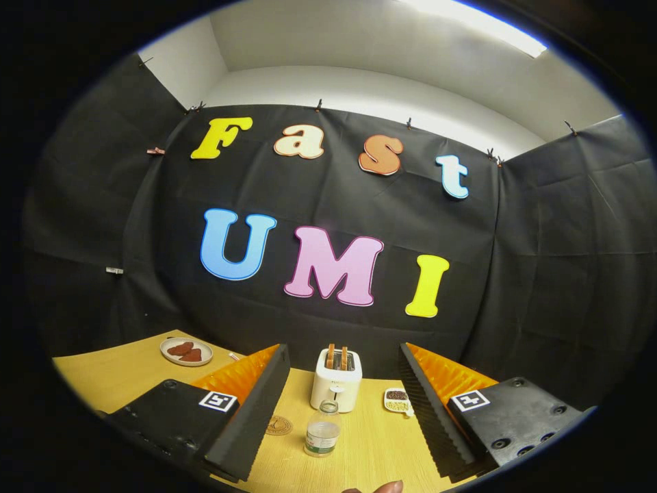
<question>Estimate the true distance between the small dish near (x=397, y=401) and the white toaster near (x=337, y=380). [cm]</question>
<answer>about 22.9 cm</answer>
<question>Given the surface at (x=295, y=362) and the small dish near (x=397, y=401), return the one farther from the camera.</question>
<answer>the surface at (x=295, y=362)</answer>
<question>Distance from the surface at (x=295, y=362) to the surface at (x=165, y=185) (cm)?</question>
<answer>about 114.8 cm</answer>
<question>Along the viewing direction, how far away is the surface at (x=194, y=170) (cm)?</question>
<answer>about 91.3 cm</answer>
